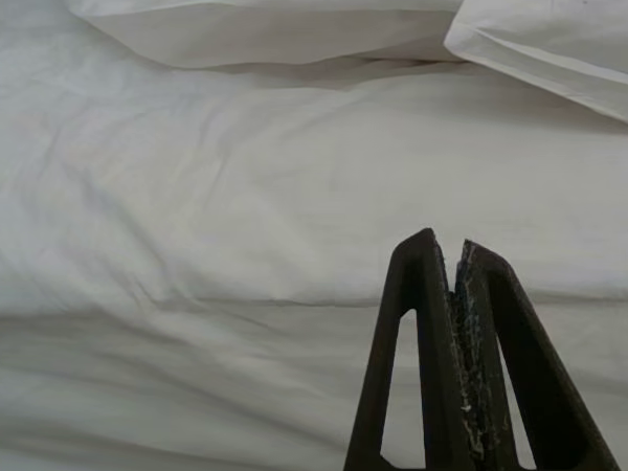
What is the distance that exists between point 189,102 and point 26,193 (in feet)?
0.381

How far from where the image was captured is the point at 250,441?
1.404 ft

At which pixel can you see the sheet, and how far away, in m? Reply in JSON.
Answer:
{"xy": [151, 259], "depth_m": 0.383}

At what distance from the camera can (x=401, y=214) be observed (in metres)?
0.377

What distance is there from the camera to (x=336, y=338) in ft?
1.243

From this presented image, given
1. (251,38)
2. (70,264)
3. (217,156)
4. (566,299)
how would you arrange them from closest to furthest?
(566,299) < (70,264) < (217,156) < (251,38)

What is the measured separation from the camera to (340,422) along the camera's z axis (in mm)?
402

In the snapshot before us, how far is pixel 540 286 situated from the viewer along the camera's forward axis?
13.93 inches

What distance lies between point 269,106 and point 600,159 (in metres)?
0.207

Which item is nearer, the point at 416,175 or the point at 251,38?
the point at 416,175

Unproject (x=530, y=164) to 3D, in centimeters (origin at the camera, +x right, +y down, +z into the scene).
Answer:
(12.5, -4.1, 38.7)

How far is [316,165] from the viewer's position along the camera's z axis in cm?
40.2

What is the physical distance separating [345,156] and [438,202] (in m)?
0.063

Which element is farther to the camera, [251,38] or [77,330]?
[251,38]

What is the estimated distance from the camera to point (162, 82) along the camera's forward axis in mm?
493

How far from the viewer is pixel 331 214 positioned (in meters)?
0.383

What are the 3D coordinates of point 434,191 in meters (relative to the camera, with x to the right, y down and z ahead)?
(0.069, -0.025, 0.382)
